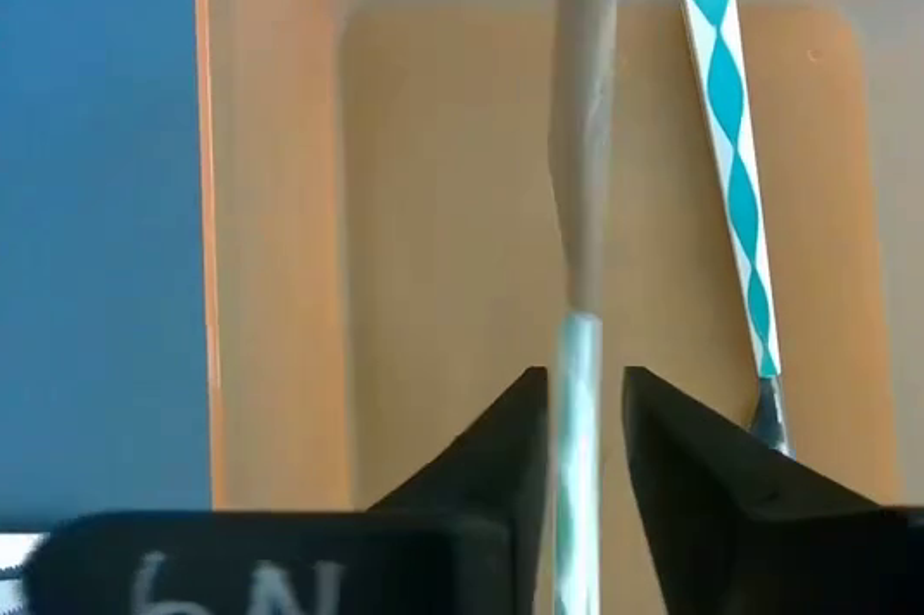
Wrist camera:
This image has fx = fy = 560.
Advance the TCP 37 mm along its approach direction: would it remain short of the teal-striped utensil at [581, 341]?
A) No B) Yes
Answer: B)
